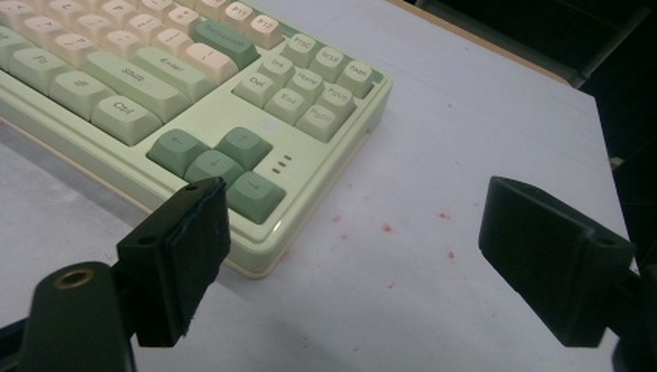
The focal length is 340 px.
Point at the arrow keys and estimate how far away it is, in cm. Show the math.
Position in the image: (220, 166)
Opposite edges: (192, 165), (243, 169)
Span in the image = sqrt((243 - 192)^2 + (169 - 165)^2) = 51 px
Actual span ≈ 2.0 cm
Depth = focal length * actual span / span in the image = 340 * 2.0 / 51 = 13.3 cm
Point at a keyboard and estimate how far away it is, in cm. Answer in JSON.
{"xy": [192, 86], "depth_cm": 16.3}
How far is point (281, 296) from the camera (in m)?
0.140
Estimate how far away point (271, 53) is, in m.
0.203
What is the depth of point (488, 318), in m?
0.161
